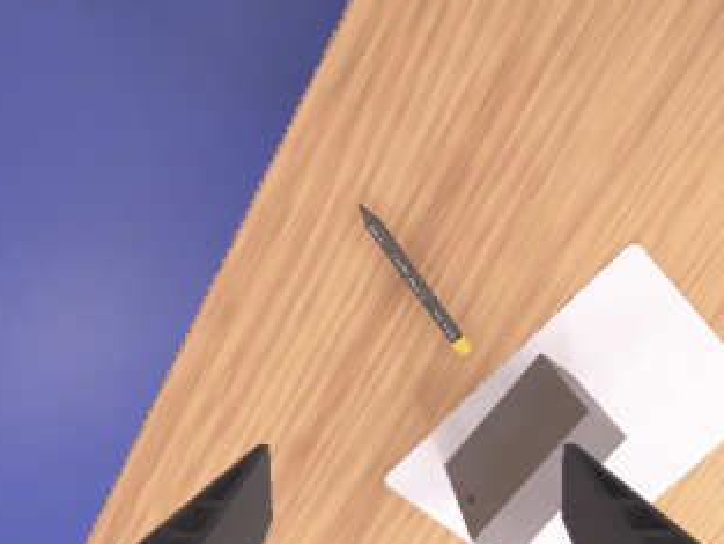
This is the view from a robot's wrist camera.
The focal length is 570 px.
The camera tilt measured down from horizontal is 69°.
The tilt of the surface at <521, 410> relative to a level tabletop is 90°.
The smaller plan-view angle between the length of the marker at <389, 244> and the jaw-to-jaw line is 57°.
